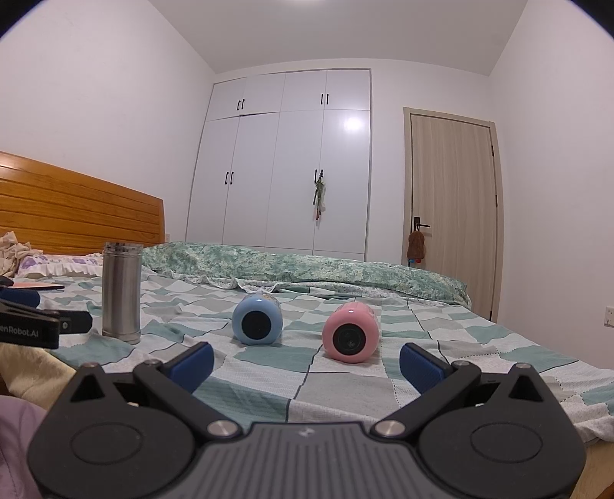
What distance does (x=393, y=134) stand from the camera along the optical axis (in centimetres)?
222.3

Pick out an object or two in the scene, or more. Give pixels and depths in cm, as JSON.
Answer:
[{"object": "pink cup", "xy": [350, 332], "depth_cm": 37.9}, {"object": "blue cup", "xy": [257, 321], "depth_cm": 42.4}, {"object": "steel cup", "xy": [121, 293], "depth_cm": 33.4}]

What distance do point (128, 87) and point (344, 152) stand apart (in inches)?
75.06

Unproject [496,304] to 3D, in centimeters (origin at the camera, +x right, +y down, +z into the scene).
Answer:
(163.1, 23.3, 207.8)

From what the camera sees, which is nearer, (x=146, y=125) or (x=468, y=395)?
(x=468, y=395)

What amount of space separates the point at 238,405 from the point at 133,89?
2.420m

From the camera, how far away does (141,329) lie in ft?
1.352

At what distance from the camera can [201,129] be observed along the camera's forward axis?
8.483 ft

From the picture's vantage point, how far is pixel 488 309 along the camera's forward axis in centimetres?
209.4

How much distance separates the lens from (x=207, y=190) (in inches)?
101.63

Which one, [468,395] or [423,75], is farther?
[423,75]

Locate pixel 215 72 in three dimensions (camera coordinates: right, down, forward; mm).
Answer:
(-1062, -2357, 2544)

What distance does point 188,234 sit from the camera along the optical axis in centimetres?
263.2

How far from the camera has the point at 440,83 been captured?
210.3 centimetres

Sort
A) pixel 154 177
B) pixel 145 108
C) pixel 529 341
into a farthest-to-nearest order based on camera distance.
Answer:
pixel 154 177 → pixel 145 108 → pixel 529 341

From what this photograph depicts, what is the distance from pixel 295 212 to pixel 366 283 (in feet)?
4.802

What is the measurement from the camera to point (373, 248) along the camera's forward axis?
7.497 feet

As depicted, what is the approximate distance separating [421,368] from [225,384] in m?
0.177
